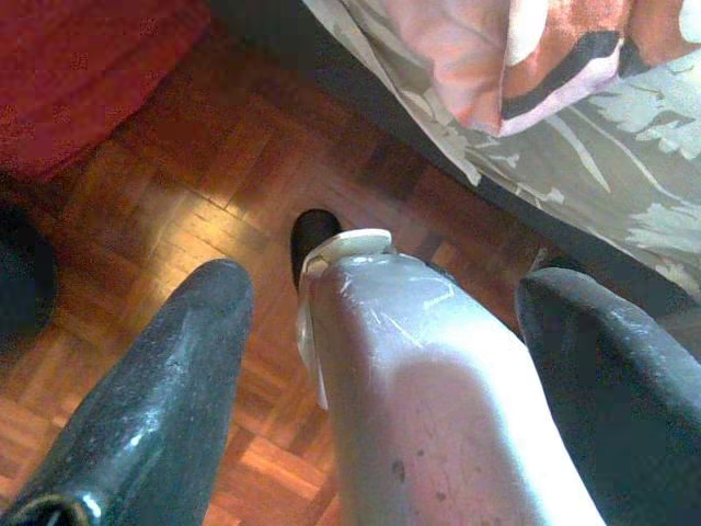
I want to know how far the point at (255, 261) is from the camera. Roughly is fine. 0.61 meters.
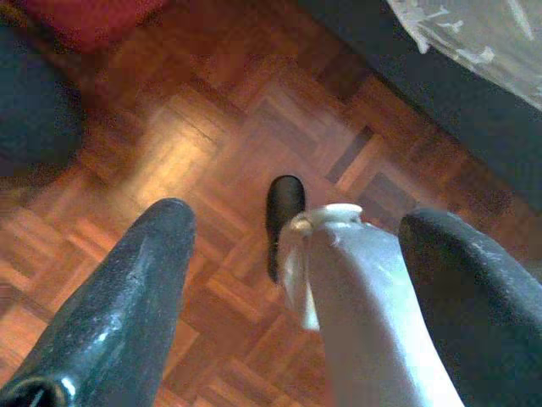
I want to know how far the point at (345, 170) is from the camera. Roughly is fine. 0.64 meters.
